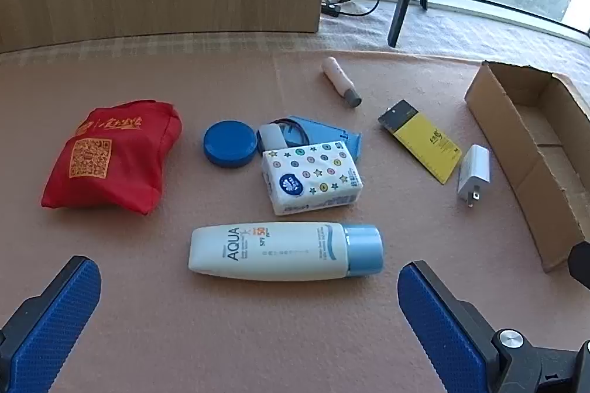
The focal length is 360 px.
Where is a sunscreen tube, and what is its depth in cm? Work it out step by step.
Pixel: (263, 250)
Edge pixels: (189, 251), (383, 251)
Span in pixels = 383 - 189 = 194 px
True span ≈ 14.4 cm
Distance from the camera = focal length * true span / span in pixels = 360 * 14.4 / 194 = 26.7 cm
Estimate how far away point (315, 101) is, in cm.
39.3
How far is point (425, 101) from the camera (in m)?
0.409
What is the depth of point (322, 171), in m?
0.296
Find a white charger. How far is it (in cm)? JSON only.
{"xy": [474, 168], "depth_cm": 30.1}
